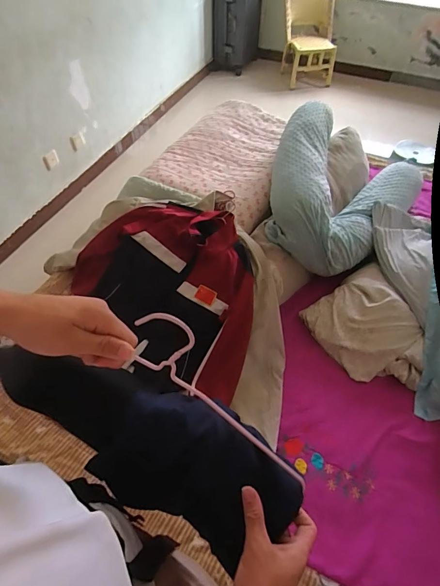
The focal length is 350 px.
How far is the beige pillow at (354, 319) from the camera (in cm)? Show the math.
Opposite edges: (336, 287), (413, 390)
True size ~ 41.2 cm
Apparent size = sqrt((413 - 336)**2 + (390 - 287)**2) = 129 px
Distance from the camera = focal length * true size / apparent size = 350 * 41.2 / 129 = 111.8 cm
